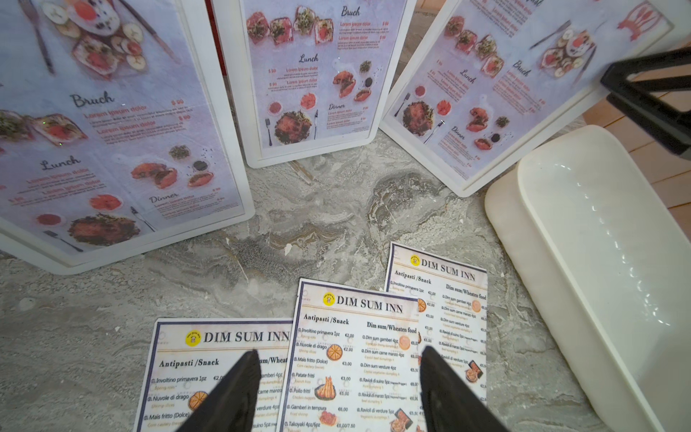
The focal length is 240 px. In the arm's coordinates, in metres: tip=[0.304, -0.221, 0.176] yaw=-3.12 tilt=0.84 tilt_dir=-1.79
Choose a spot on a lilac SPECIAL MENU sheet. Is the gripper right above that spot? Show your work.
Lilac SPECIAL MENU sheet: at (317, 74)
Where the gripper would land: (298, 330)
Offset right in the picture ≈ -0.002 m
Offset up in the picture ≈ 0.209 m
Picture right, in the arm's axes = (cos(yaw), sin(yaw)) = (cos(-3.12), sin(-3.12)) = (-1.000, -0.022)
Picture up, in the arm's axes = (-sin(yaw), cos(yaw)) = (0.022, -1.000)
Move = offset right * picture right + offset up * picture up = -0.002 * (-1.000, -0.022) + 0.209 * (0.022, -1.000) = (0.007, -0.209) m
Target = tip + move = (0.304, -0.221) + (0.007, -0.209) = (0.311, -0.430) m
Length of the move = sqrt(0.007^2 + (-0.209)^2) = 0.209 m
Lined up (within 0.02 m)? 0.209 >= 0.02, so no
